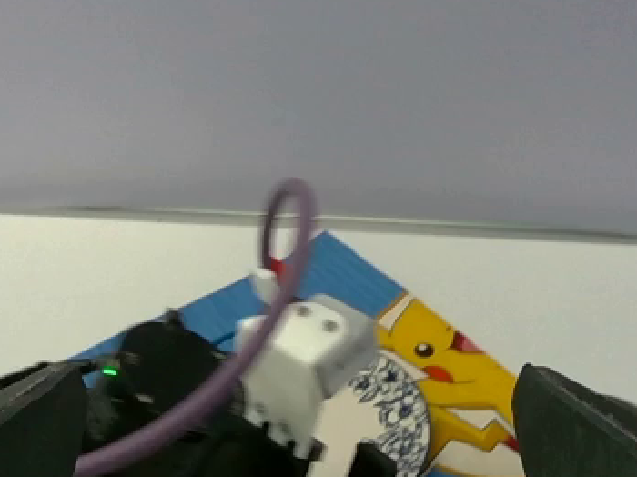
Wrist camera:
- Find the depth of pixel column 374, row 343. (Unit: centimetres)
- Close to 35.8 cm.
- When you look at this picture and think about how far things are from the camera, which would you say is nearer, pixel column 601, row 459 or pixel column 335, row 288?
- Pixel column 601, row 459 is closer to the camera.
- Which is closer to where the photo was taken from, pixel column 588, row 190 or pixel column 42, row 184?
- Pixel column 588, row 190 sits closer.
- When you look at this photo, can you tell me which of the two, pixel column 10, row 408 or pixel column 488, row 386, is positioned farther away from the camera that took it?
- Pixel column 488, row 386 lies farther out.
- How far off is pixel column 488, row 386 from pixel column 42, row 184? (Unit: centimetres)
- Approximately 65.7 cm.
